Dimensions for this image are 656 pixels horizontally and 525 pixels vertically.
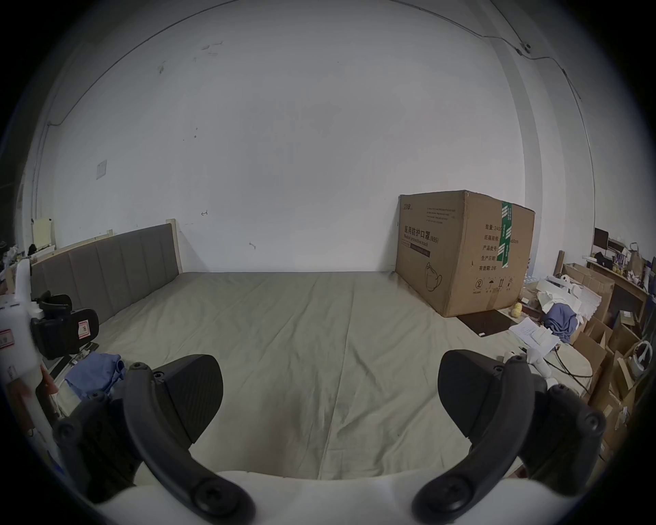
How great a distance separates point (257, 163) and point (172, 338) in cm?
101.9

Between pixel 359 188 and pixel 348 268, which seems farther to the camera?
pixel 348 268

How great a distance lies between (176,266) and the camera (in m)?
1.08

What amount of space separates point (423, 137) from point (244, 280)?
143.2 centimetres

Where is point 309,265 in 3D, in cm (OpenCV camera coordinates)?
(-11.3, 1.7, 122.0)

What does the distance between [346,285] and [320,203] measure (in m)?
0.51

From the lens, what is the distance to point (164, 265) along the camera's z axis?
0.95 metres

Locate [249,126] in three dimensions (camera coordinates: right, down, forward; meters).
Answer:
(-0.481, -0.842, 0.952)

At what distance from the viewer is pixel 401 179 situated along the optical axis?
1.09 meters

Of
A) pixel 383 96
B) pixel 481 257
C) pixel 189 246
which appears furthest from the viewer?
pixel 189 246

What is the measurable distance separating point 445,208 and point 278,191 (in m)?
0.90

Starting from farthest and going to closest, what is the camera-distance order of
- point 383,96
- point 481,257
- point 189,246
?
1. point 189,246
2. point 383,96
3. point 481,257

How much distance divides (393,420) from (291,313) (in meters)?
0.52

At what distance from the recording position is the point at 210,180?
102.9 centimetres

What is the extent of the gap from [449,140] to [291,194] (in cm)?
113.8

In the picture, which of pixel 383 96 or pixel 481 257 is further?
pixel 383 96

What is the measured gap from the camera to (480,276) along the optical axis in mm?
629

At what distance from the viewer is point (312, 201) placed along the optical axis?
1116 millimetres

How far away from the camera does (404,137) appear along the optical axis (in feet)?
3.29

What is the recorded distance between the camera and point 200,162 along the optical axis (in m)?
0.99

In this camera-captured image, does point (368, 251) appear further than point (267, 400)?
Yes

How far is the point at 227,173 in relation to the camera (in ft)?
3.38

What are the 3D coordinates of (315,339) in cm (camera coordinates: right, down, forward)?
(-3.7, 23.4, 56.9)
